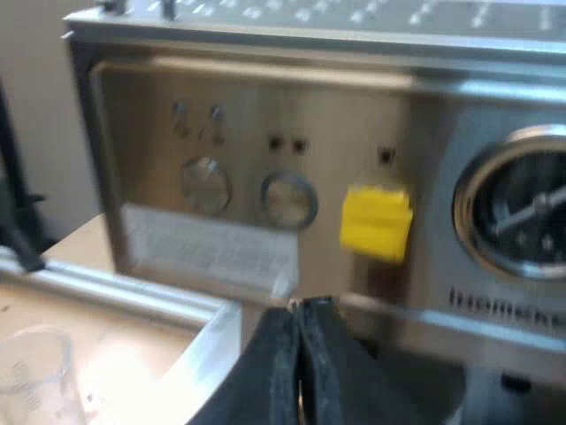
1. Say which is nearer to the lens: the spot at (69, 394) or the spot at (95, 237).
The spot at (69, 394).
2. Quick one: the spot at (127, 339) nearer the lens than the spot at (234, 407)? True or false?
False.
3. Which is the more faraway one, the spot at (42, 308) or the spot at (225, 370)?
The spot at (42, 308).
